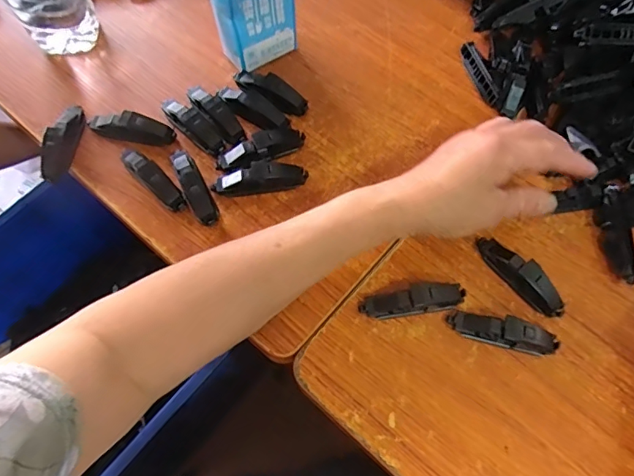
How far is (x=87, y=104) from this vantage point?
1.519 feet

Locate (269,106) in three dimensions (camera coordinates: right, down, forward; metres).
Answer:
(-0.044, -0.121, 0.440)

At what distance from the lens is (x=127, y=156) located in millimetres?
422

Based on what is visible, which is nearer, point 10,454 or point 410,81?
point 10,454

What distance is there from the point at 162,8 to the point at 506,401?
1.680 ft

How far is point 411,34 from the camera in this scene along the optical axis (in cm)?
49.7

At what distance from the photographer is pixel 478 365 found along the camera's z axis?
1.166ft

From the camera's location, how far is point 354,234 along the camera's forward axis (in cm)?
32.8

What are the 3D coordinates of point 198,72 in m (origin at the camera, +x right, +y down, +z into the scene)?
(-0.119, -0.167, 0.486)

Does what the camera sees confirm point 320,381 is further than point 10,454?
Yes

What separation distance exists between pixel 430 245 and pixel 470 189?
0.243 ft

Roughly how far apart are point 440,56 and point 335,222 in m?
0.26

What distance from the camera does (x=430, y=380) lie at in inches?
13.82

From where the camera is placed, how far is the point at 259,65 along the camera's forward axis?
18.78 inches

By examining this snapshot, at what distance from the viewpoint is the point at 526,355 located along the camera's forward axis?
0.36m

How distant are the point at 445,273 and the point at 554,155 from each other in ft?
0.40

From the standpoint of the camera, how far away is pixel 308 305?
0.37 metres

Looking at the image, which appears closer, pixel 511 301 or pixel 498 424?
pixel 498 424

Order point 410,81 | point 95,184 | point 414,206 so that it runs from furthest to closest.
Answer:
1. point 410,81
2. point 95,184
3. point 414,206

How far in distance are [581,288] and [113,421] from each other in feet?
1.18

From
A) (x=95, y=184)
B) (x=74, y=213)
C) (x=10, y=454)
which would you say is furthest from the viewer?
(x=74, y=213)

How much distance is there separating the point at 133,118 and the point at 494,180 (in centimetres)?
31.0

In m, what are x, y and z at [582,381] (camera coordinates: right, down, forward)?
(0.199, 0.107, 0.352)
